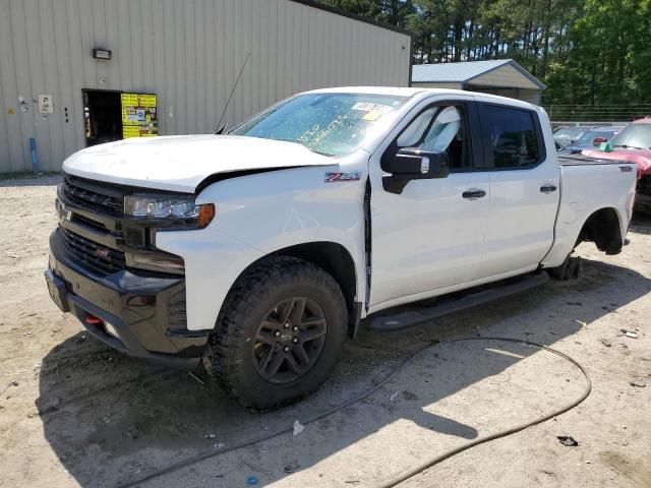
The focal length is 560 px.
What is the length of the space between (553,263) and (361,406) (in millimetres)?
2890

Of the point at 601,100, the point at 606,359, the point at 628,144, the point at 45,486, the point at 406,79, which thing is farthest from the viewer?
the point at 601,100

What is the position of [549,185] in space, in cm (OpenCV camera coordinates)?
(195, -51, 486)

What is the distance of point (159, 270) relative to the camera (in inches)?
109

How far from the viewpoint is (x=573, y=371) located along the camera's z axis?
4.08 meters

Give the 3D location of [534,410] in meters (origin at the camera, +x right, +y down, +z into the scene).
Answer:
(1.31, 1.05, 3.50)

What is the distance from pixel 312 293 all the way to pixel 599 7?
51.5 meters

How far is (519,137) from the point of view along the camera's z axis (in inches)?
187

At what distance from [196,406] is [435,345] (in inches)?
77.4

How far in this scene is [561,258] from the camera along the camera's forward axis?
5.45 m

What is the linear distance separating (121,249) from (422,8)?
6289cm

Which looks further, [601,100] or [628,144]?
[601,100]

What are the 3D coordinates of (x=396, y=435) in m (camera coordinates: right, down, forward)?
(0.40, 1.09, 3.17)

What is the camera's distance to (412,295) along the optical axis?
4031 millimetres

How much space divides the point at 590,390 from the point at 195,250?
111 inches

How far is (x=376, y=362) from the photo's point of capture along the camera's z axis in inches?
161

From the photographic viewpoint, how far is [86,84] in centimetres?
1428

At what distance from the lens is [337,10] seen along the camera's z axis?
1836 centimetres

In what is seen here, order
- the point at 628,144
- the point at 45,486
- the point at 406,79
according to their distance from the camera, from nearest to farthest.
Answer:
the point at 45,486 < the point at 628,144 < the point at 406,79

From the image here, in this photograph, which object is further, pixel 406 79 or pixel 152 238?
pixel 406 79

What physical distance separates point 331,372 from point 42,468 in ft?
5.58

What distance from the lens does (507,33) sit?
54188mm

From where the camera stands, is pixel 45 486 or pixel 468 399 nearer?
pixel 45 486
